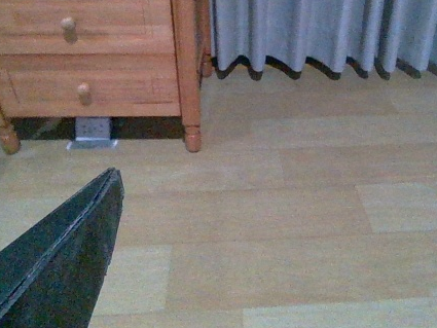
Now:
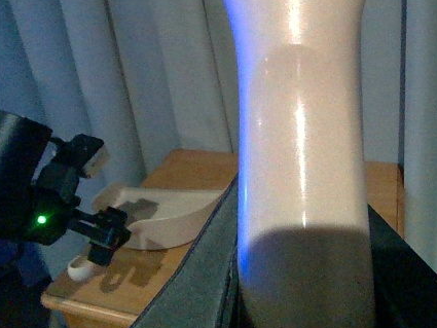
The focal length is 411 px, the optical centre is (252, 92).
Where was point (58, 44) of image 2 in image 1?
out of view
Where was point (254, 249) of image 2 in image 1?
moved
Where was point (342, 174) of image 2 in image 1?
moved
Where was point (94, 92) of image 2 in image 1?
out of view
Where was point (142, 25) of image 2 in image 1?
out of view
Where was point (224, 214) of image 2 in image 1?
on the gripper
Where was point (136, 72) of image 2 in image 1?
out of view
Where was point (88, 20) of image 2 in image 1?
out of view
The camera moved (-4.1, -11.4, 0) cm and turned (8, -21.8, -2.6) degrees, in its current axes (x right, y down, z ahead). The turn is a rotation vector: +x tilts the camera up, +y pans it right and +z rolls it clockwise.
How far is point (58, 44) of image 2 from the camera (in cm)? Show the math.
Match in image 1: out of view, so can't triangulate
Depth ≈ 82.1 cm
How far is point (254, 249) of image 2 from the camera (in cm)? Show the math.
Match in image 1: it moved, so can't triangulate
Depth ≈ 7.1 cm
